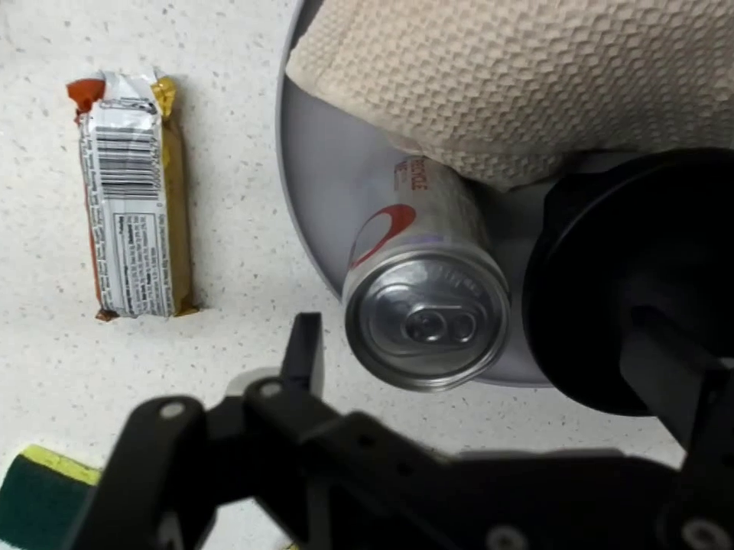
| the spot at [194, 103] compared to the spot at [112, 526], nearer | The spot at [112, 526] |
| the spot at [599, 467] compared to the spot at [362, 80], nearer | The spot at [599, 467] |
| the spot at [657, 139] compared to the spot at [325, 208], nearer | The spot at [657, 139] |
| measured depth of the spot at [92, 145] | 24 cm |
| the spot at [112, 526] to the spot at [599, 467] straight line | 8 cm |
